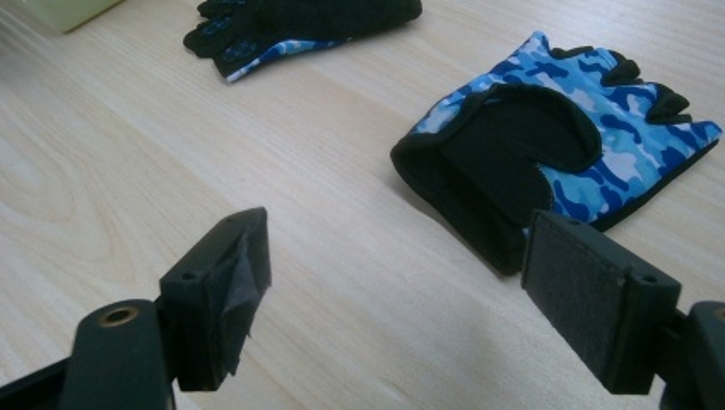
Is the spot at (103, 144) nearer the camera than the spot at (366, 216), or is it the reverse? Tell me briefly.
The spot at (366, 216) is nearer.
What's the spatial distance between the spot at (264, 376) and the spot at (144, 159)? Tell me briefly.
Looks like 11.3 centimeters.
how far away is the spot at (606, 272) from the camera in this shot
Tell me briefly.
Somewhere near 6.8 centimeters.
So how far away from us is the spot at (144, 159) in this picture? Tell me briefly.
Roughly 16.9 centimeters.
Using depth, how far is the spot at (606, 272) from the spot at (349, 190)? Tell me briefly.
About 10.2 centimeters, straight-line.
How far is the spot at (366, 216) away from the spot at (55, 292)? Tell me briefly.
Best guess: 12.2 centimeters.
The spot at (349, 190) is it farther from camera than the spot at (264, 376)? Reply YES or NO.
YES.
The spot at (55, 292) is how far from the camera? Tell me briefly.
The camera is 14.0 centimeters from the spot at (55, 292).
